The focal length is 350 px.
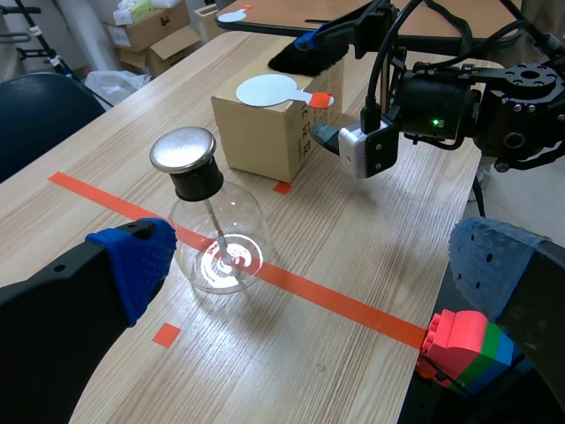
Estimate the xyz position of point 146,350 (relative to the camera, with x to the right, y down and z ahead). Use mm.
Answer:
(-127, 120, 315)

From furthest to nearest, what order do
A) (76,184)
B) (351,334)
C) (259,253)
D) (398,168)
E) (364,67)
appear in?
1. (364,67)
2. (76,184)
3. (398,168)
4. (259,253)
5. (351,334)

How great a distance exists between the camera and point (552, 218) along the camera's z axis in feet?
4.134

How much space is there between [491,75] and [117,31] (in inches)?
90.15

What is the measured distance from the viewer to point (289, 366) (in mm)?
294

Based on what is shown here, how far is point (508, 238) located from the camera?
8.3cm

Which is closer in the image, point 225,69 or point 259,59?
point 259,59

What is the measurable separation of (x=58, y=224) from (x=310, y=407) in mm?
370

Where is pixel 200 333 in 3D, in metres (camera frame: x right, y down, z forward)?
(-0.078, 0.106, 0.321)

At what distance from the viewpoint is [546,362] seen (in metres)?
0.077

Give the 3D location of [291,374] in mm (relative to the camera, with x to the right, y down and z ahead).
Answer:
(5, 130, 289)

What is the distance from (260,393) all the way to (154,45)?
2238 millimetres

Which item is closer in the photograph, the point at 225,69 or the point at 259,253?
the point at 259,253

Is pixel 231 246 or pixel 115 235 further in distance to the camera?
pixel 231 246

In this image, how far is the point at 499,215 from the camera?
1291 mm

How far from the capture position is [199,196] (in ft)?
0.891

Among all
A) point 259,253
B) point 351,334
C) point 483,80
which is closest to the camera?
point 483,80

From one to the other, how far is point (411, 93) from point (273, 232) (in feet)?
0.651

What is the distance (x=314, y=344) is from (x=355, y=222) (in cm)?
14.6

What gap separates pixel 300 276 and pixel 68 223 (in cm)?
30.2

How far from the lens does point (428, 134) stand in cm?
30.3

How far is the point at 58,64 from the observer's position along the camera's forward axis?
1.693 metres

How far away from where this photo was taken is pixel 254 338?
1.025ft
